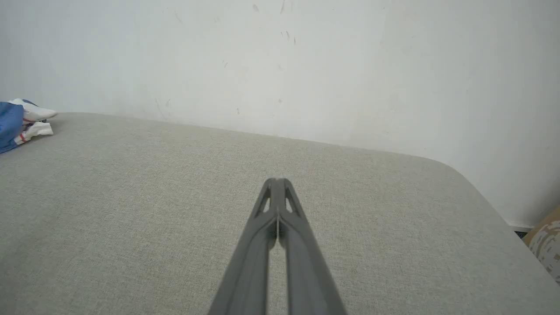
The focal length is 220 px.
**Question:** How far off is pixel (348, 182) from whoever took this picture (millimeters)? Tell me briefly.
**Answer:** 364mm, roughly.

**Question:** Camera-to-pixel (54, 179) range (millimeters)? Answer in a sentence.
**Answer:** It's about 316mm away.

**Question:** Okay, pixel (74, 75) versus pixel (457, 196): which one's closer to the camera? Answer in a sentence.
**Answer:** Pixel (457, 196) is nearer the lens.

